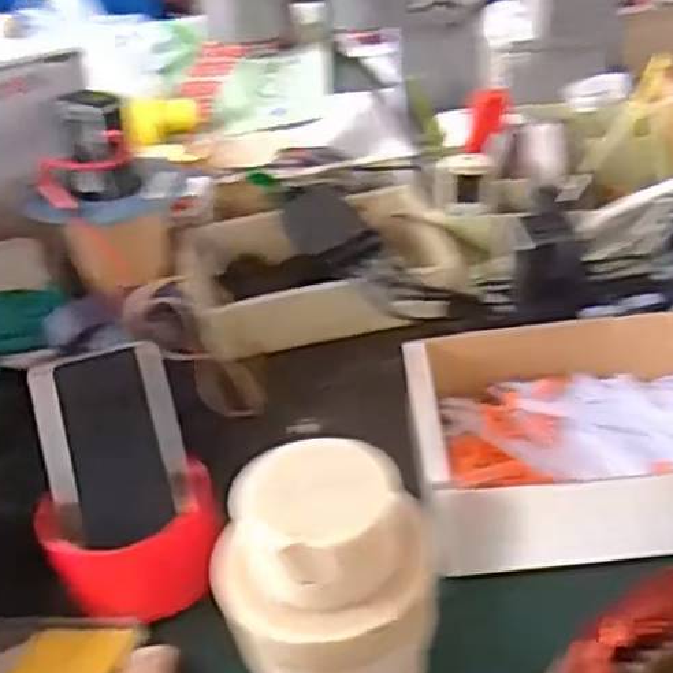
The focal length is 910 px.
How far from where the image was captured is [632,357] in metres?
0.711

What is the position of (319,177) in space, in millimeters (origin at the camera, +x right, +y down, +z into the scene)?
(-19, -183, 1044)

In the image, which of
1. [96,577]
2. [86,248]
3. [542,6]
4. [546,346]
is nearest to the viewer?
[96,577]

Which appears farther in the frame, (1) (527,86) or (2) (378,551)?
(1) (527,86)

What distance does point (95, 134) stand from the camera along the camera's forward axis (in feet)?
2.640

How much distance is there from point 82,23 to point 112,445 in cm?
118.8

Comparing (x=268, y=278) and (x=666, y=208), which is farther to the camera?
(x=268, y=278)

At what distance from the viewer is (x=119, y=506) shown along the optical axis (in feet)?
2.033

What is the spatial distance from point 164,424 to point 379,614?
24.5 cm

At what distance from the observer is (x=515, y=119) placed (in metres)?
0.872

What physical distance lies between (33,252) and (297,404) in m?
0.324

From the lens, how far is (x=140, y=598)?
58.0 centimetres

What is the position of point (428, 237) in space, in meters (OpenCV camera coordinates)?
(0.088, -0.094, 0.861)

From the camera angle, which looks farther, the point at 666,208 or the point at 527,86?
the point at 527,86

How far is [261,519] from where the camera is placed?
1.532 feet

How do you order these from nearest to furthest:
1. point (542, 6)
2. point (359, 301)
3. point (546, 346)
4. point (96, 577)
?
point (96, 577)
point (546, 346)
point (359, 301)
point (542, 6)

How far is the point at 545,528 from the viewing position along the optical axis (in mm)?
570

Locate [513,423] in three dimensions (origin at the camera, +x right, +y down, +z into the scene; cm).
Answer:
(13.2, 6.5, 66.9)

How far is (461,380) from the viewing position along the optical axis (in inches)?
27.79

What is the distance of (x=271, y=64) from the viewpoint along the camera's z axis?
1.513 metres

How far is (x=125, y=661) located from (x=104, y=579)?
0.172 ft

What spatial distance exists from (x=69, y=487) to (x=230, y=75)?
3.487 feet

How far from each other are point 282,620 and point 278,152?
76.3 centimetres
